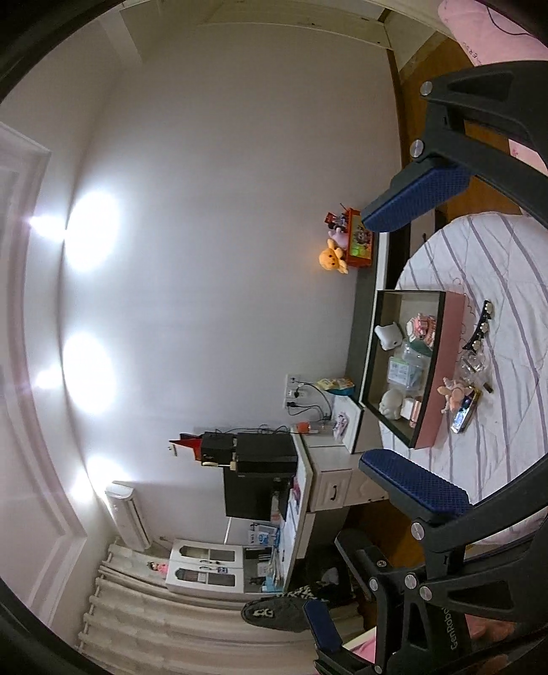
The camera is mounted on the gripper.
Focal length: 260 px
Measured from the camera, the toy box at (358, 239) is 4.4 feet away.
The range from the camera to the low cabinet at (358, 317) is 5.1 feet.
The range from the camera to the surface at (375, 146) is 4.7 feet.
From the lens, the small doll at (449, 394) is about 1.0 feet away.
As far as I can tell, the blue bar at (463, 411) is 1.1 feet from the camera.
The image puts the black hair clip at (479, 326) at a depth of 1.0 feet.
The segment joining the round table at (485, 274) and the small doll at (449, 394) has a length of 0.6 feet.
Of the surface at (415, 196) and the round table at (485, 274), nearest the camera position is the surface at (415, 196).
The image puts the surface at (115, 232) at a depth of 4.5 feet.
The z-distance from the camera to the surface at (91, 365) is 4.9 feet.
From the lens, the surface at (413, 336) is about 1.4 feet away.
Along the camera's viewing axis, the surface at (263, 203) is 4.8 feet out.
